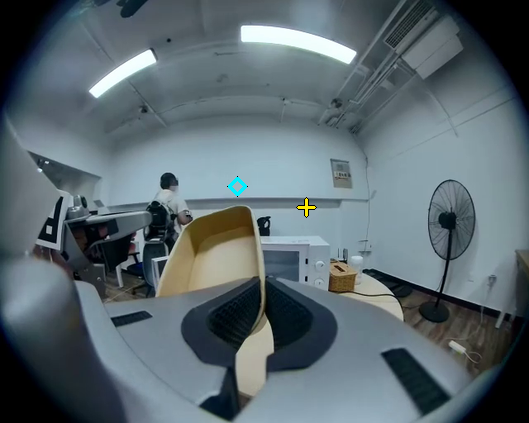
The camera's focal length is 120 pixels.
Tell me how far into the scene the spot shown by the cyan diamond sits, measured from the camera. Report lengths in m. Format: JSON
{"result_m": 1.92}

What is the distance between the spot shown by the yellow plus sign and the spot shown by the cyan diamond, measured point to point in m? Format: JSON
{"result_m": 1.21}

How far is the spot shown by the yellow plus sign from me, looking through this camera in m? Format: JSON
{"result_m": 2.11}

